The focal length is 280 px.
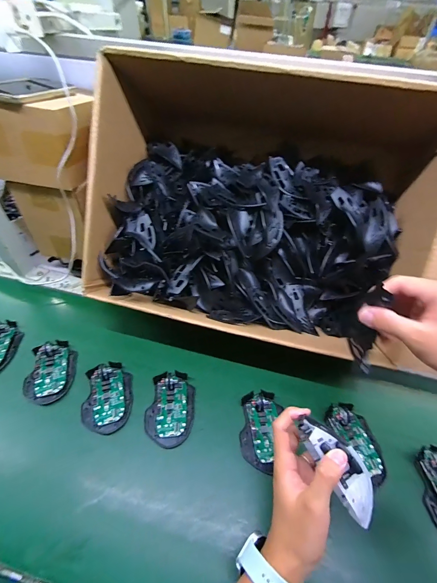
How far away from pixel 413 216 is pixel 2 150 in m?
0.698

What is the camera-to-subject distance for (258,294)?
1.538ft

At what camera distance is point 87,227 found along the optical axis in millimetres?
467

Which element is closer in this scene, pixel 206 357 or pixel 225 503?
pixel 225 503

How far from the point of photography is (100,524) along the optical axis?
14.18 inches

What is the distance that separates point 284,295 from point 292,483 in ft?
0.931

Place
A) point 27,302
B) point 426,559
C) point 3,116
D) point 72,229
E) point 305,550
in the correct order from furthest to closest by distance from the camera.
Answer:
point 27,302
point 72,229
point 3,116
point 426,559
point 305,550

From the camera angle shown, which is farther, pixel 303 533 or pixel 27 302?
pixel 27 302

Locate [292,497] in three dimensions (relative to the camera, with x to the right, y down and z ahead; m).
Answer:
(0.076, 0.209, 0.275)

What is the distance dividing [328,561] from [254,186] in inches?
20.84

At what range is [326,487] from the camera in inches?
9.91

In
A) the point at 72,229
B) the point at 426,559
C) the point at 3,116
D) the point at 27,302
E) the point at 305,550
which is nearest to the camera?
the point at 305,550

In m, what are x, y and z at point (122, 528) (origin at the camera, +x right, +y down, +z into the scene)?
(-0.122, 0.303, 0.359)

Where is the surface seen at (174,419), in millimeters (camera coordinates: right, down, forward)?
(-66, 198, 433)

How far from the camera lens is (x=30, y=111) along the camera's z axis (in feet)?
1.491

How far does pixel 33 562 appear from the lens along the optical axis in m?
0.331

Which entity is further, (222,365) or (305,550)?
(222,365)

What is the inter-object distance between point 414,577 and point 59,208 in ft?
2.597

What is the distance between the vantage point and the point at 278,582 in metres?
0.251

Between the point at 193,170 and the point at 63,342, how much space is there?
39.6 cm

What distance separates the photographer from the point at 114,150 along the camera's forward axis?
0.482 meters

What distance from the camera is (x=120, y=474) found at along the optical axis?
0.390m

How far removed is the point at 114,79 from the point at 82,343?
440 millimetres
